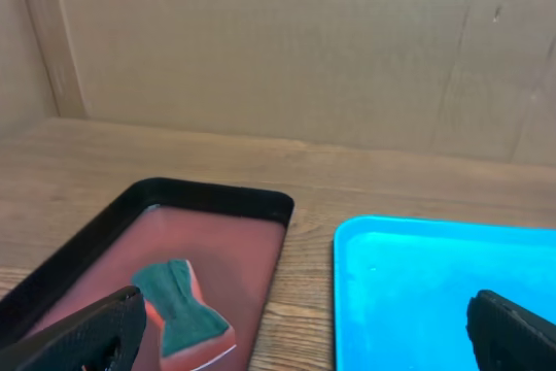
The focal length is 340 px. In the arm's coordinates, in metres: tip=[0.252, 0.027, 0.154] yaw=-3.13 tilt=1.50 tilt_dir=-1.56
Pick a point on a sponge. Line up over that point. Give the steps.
Sponge: pixel (198, 335)
Where the gripper would land: below the picture
Offset right in the picture ≈ -0.067 m
Offset up in the picture ≈ 0.083 m
Picture right, in the arm's axes = (cos(yaw), sin(yaw)) = (cos(-3.13), sin(-3.13)) = (-1.000, -0.012)
Picture up, in the arm's axes = (-sin(yaw), cos(yaw)) = (0.012, -1.000)
Move = offset right * picture right + offset up * picture up = -0.067 * (-1.000, -0.012) + 0.083 * (0.012, -1.000) = (0.068, -0.082) m
New position = tip + move = (0.252, 0.027) + (0.068, -0.082) = (0.320, -0.055) m
Distance to move = sqrt(0.068^2 + (-0.082)^2) = 0.107 m
Lined up to begin with (within 0.02 m)? 0.107 >= 0.02, so no
